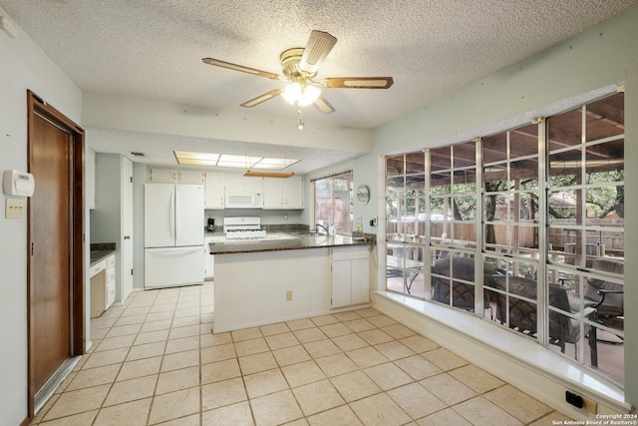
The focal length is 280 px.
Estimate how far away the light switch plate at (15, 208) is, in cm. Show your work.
Endpoints: (5, 209), (25, 209)
Actual size ≈ 11.8 cm
Size in pixels = 25 - 5 = 20 px
Depth = focal length * actual size / size in pixels = 280 * 11.8 / 20 = 165.2 cm
